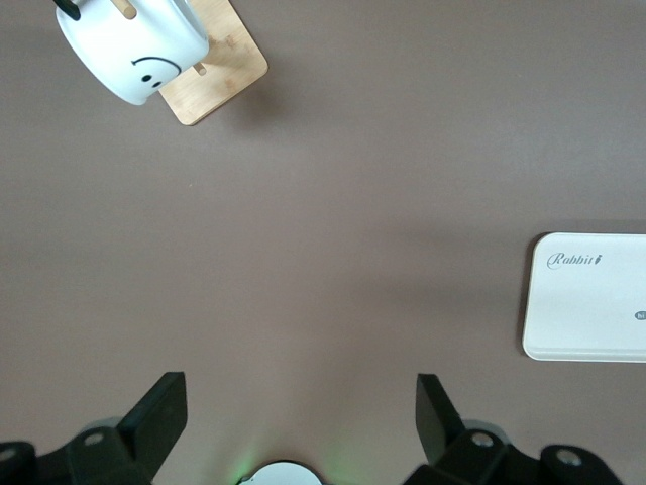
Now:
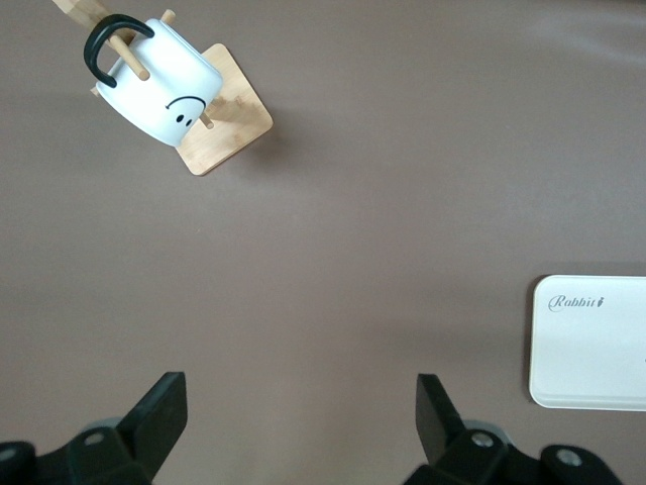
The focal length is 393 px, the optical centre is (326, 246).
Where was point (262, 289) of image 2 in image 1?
[259, 246]
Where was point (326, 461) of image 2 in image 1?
[324, 411]
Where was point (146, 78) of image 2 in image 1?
[132, 17]
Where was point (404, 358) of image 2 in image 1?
[402, 314]
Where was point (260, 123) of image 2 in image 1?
[254, 67]
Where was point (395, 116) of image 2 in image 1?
[400, 62]
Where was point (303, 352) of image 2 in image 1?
[301, 308]
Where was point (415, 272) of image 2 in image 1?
[416, 229]
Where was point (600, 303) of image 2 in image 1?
[597, 261]
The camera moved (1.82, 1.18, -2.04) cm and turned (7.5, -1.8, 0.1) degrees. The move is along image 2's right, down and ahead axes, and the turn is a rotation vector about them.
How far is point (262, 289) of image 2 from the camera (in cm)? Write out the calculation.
Match in image 1: (259, 246)
Lens distortion: small
Corrected for the turn = (259, 246) rotated by (-7.5, 1.8, -0.1) degrees = (271, 298)
Parallax in x = 271 - 262 = 9 px, too small to triangulate
Depth by eye ≈ 65.8 cm
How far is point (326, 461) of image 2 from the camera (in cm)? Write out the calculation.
Match in image 1: (324, 411)
Lens distortion: small
Corrected for the turn = (324, 411) rotated by (-7.5, 1.8, -0.1) degrees = (337, 475)
Parallax in y = 475 - 461 = 14 px
Pixels from centre = 475 - 246 = 229 px
Depth = (focal length * move down - pixels from centre * move ahead) / parallax = (393 * 1.18 - 229 * (-2.04)) / 14 = (463.74 - (-467.16)) / 14 = 930.9 / 14 = 66.5 cm
